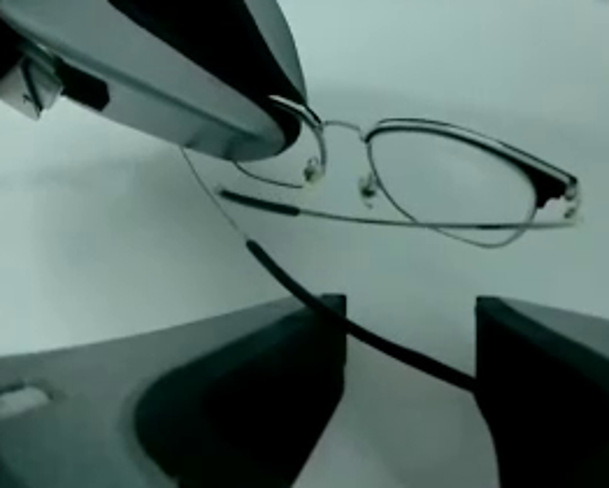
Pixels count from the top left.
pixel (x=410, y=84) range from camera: 20.4 cm
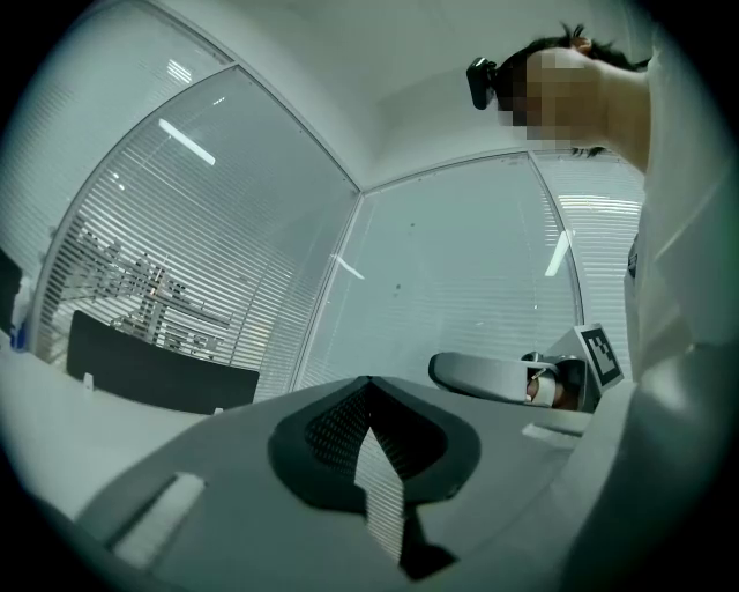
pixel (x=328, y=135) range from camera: 95.1 cm
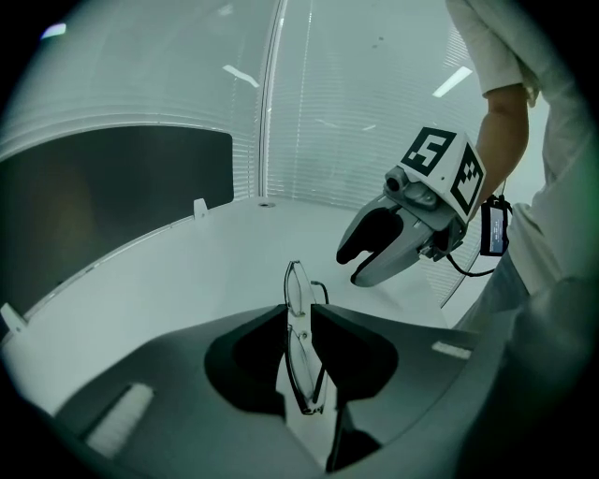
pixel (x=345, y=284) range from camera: 20.4 cm
